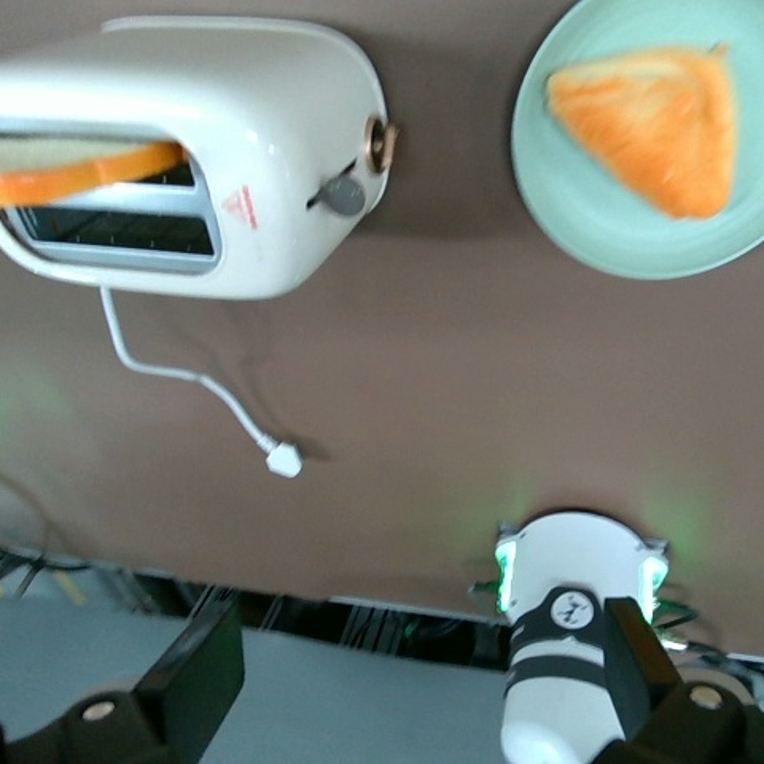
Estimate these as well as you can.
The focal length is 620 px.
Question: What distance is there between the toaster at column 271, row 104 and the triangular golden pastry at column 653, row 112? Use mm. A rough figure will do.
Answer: Approx. 220 millimetres.

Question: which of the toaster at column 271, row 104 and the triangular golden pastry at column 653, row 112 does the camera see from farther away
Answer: The triangular golden pastry.

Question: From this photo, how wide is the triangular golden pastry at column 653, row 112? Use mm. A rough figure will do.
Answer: Approx. 105 millimetres.

